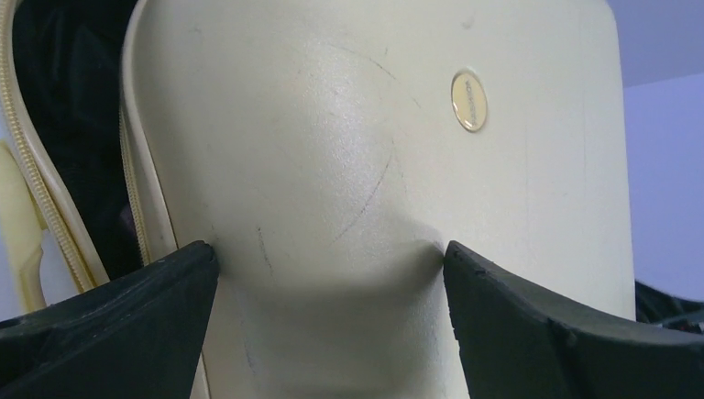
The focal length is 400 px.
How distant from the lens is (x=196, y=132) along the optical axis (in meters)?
0.136

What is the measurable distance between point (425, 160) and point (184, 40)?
0.101 metres

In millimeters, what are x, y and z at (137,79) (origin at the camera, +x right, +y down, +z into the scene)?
(-79, -44, 143)

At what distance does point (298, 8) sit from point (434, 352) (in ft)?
0.465

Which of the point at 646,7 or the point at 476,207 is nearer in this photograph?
the point at 476,207

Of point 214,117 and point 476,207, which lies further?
point 476,207

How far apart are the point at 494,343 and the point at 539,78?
0.566ft

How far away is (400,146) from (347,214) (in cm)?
3.6

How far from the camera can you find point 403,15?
167 mm

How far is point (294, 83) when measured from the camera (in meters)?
0.140

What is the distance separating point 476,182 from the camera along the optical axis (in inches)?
7.16

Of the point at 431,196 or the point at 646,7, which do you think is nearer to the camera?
the point at 431,196

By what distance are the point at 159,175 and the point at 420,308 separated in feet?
0.361

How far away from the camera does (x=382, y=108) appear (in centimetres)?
15.5

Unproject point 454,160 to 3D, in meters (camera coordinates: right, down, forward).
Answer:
(0.044, -0.017, 0.175)

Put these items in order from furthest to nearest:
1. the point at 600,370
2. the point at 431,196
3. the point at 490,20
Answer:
the point at 490,20, the point at 431,196, the point at 600,370

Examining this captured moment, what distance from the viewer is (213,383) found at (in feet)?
0.488

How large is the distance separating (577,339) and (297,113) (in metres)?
0.107

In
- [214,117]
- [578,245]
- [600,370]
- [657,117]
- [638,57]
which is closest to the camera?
[600,370]

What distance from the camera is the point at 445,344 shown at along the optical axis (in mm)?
163

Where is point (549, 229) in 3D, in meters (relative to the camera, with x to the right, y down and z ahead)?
(0.107, 0.016, 0.217)

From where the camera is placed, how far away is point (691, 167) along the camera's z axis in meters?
0.699

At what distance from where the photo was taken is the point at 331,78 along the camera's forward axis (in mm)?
145
